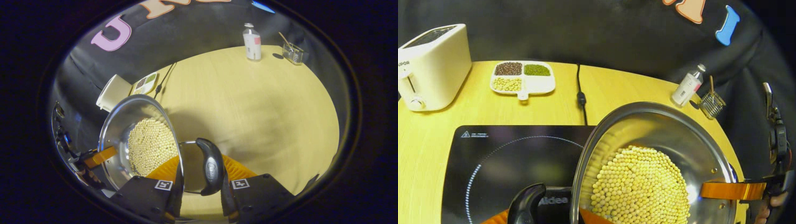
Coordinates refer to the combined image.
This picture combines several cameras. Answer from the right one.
1. What depth does the camera see the black induction cooktop at x=504, y=153 at? Use cm. Digits only.
17.8
2. Need depth of the surface at x=499, y=166 from the camera. Use cm. Digits only.
16.3
3. Tell which is farther away: the steel pot at x=658, y=133 or the surface at x=575, y=107.
surface at x=575, y=107
